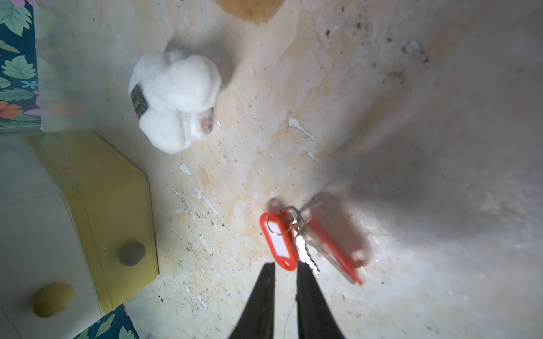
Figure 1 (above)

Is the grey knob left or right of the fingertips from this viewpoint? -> Left
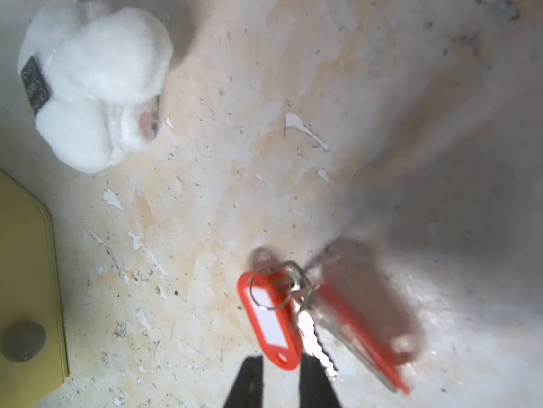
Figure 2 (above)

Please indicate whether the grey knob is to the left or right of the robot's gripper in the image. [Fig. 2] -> Left
